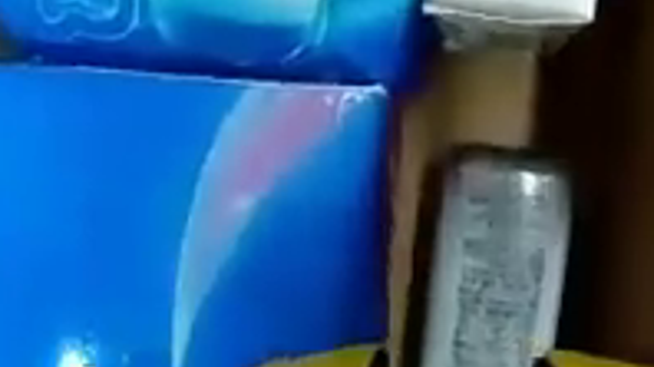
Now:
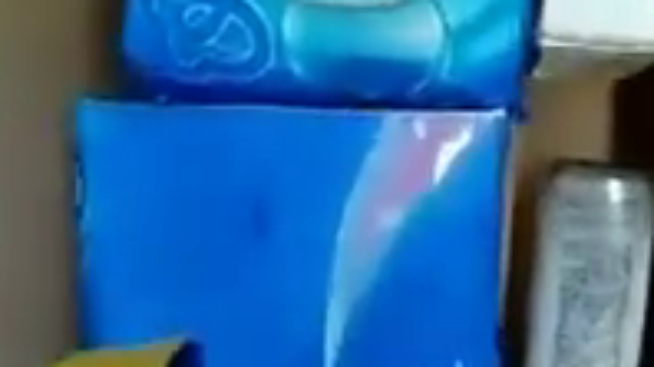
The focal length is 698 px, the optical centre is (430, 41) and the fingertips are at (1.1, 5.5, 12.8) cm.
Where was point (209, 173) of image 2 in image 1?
[65, 143]
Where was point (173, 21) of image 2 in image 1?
out of view
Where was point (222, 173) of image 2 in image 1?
[77, 144]
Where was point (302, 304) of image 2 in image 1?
[151, 296]
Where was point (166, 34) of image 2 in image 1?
out of view
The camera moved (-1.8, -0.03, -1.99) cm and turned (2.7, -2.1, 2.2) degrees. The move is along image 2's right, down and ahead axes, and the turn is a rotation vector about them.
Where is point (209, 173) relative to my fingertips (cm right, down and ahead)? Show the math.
In image 1: (65, 143)
Lens distortion: too large to triangulate
Depth: about 13.8 cm
Right of the camera: about -4.6 cm
Down from the camera: about 2.8 cm
From the fingertips = (right, down, depth) - fingertips = (-4.6, 2.8, 13.8) - (1.1, 5.5, 12.8) = (-5.7, -2.7, 1.0) cm
Is that point where the fingertips would close? no
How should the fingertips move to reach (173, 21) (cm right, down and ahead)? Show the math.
In image 1: out of view, so can't triangulate
Depth: about 15.1 cm
Right of the camera: about -5.8 cm
Down from the camera: about -0.4 cm
From the fingertips = (right, down, depth) - fingertips = (-5.8, -0.4, 15.1) - (1.1, 5.5, 12.8) = (-6.9, -5.9, 2.3) cm
Is that point where the fingertips would close? no
